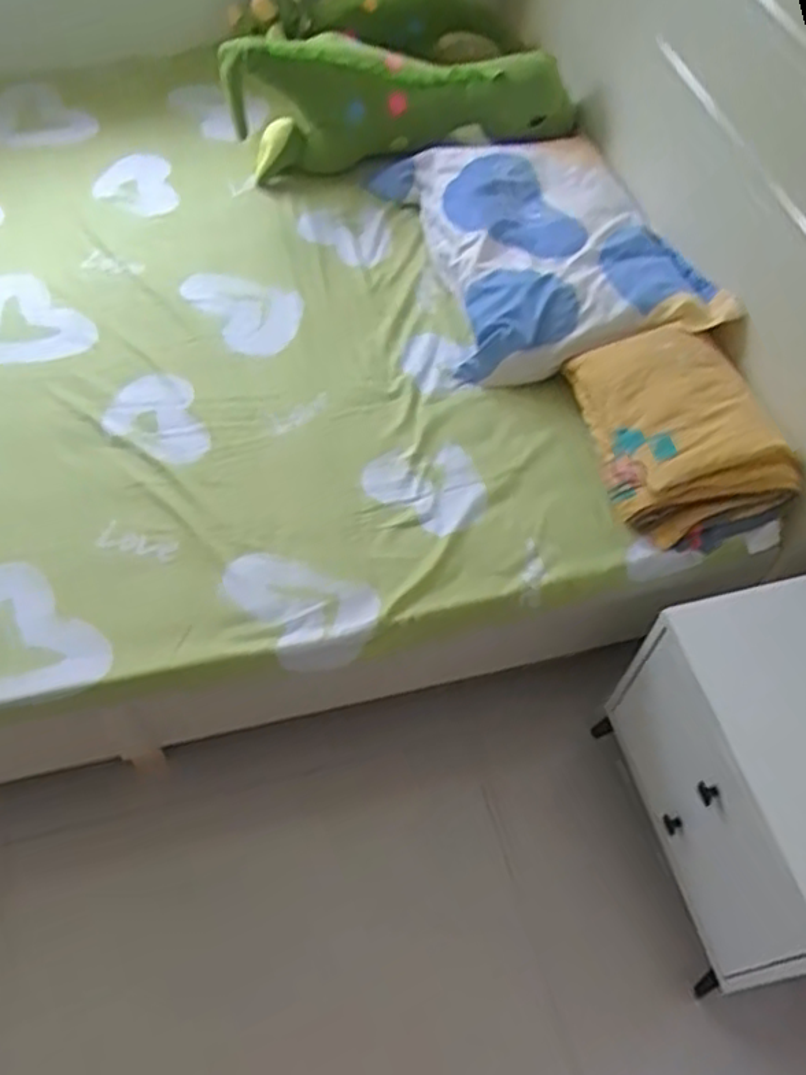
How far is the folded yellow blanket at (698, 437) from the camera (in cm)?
120.1
